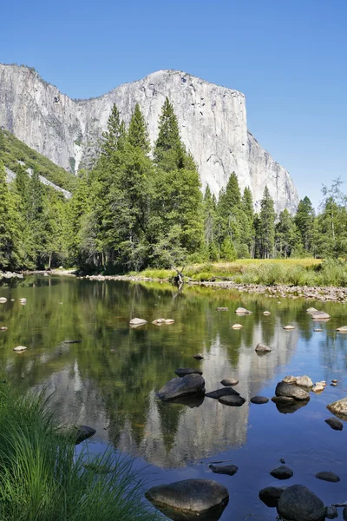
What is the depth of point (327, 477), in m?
5.520
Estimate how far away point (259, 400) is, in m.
8.516
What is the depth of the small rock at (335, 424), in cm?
732.4
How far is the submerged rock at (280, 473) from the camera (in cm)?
558.2
